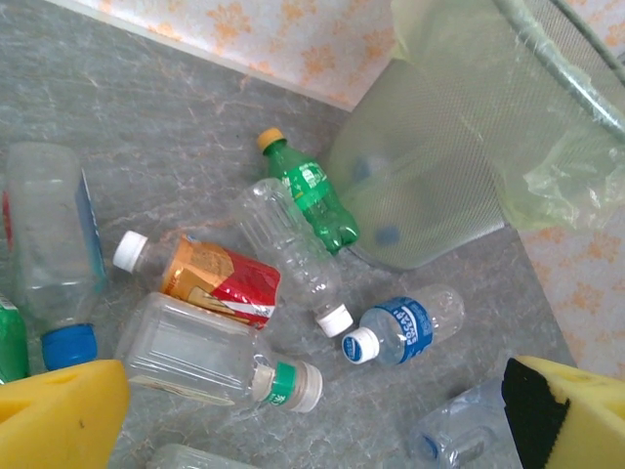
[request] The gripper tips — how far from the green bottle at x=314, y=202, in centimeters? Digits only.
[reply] 32.2
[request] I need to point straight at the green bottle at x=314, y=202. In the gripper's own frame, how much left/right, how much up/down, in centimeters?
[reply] 0.2 to the right; 7.5 down
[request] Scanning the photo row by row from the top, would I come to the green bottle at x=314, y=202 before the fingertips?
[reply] yes
